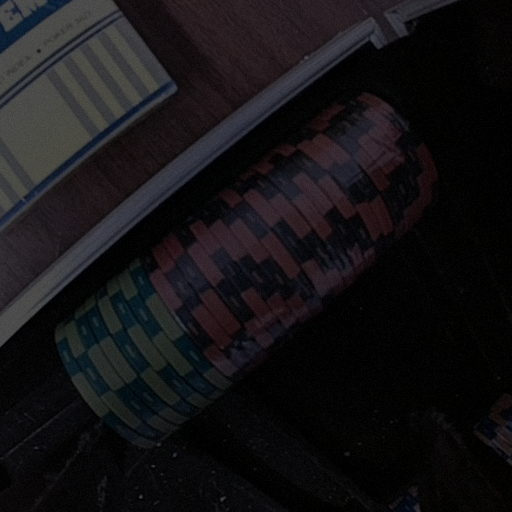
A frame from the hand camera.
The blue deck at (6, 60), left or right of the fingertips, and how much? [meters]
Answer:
left: 0.064
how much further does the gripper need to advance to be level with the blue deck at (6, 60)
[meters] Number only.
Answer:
0.031
